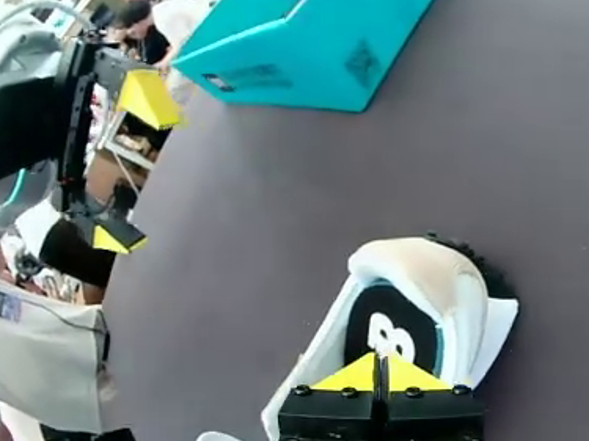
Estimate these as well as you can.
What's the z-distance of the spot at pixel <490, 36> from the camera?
approx. 0.267m
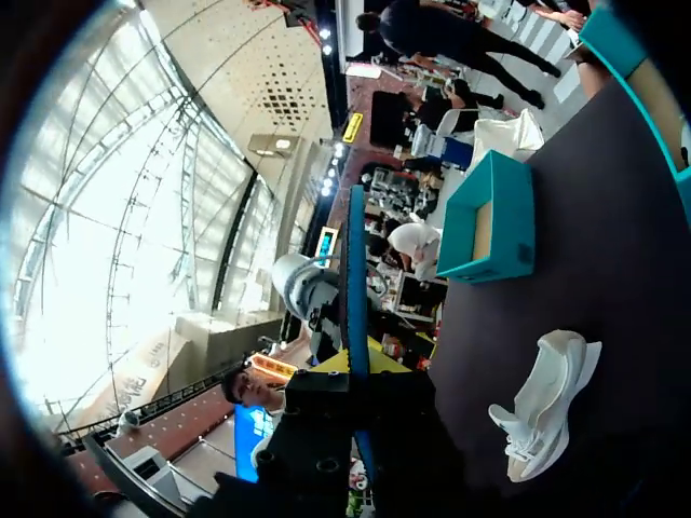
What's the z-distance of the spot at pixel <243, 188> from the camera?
approx. 6.105m
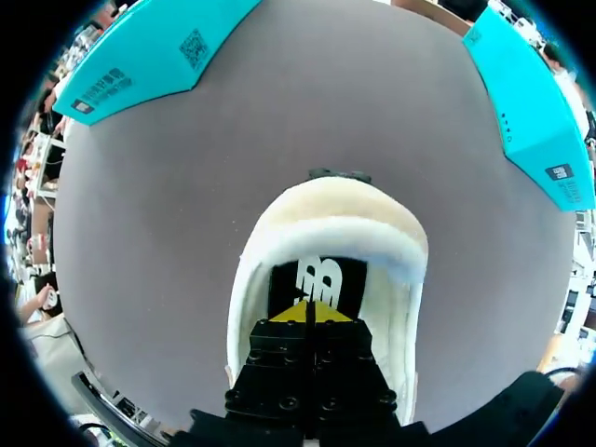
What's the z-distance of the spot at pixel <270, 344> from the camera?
approx. 0.068m
